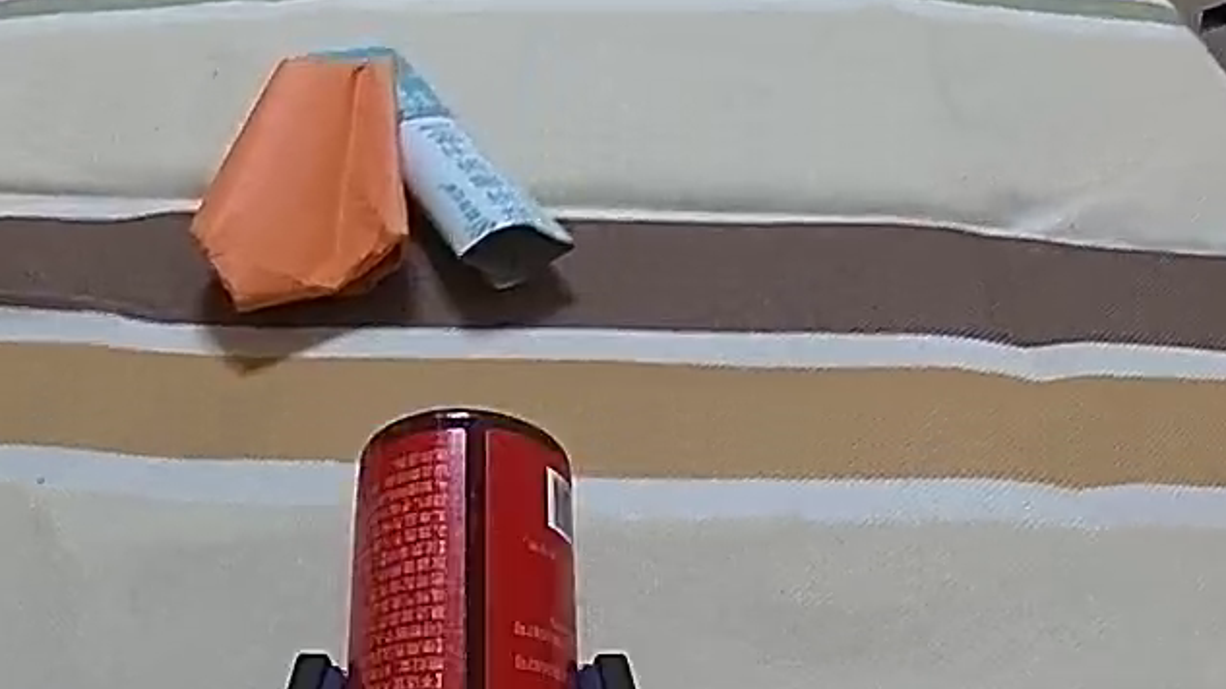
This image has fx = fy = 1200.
For a two-finger grasp, how wide is the orange bag @ <306, 211>? -> My estimate is 3.4 centimeters.
Along the viewing direction, how far away is the orange bag @ <306, 211>? -> It's about 20.4 centimeters away.
